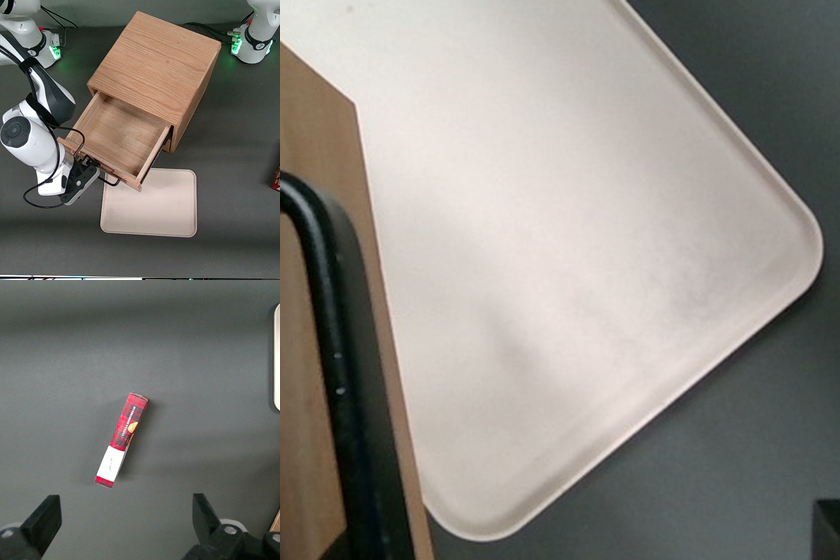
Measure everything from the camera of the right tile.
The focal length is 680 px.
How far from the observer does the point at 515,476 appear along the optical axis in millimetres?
396

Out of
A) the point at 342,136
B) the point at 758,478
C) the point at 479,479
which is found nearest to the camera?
the point at 342,136

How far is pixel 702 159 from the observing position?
40.0 cm

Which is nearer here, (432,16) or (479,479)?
(479,479)

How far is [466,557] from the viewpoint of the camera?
39.6 centimetres

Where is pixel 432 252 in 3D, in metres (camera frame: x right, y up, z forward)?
(-0.075, 0.016, 0.420)

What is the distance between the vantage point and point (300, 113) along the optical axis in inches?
8.86

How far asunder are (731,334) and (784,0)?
0.209 meters

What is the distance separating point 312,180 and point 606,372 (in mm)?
217

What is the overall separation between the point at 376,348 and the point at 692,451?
0.281 meters

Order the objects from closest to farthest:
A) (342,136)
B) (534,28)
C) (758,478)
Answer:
(342,136) < (758,478) < (534,28)

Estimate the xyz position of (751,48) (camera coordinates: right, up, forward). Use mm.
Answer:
(117, 142, 403)

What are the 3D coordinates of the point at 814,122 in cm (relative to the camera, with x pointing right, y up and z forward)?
(15.3, 9.5, 39.1)

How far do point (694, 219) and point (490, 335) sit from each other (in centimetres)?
13.9

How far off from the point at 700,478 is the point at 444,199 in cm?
22.3

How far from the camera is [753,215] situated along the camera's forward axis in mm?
391

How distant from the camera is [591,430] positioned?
1.285 ft

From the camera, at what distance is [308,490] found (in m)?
0.176

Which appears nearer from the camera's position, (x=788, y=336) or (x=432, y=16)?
(x=788, y=336)

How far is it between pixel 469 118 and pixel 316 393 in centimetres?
26.8

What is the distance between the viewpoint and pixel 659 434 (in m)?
0.385

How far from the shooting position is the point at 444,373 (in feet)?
1.344

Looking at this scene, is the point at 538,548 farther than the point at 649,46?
No
